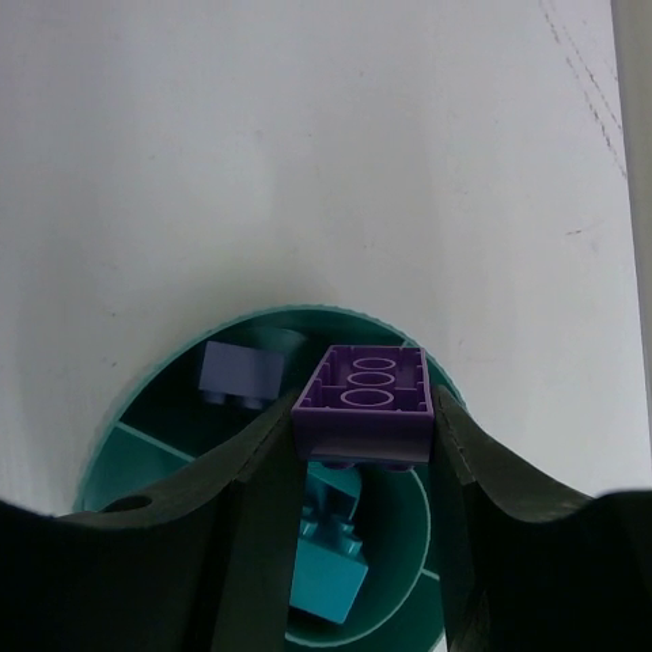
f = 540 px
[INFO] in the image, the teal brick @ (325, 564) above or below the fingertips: below
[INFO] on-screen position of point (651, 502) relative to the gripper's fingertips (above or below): below
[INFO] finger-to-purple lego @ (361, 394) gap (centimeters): 0.9
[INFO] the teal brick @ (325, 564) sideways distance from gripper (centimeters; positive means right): -1.4
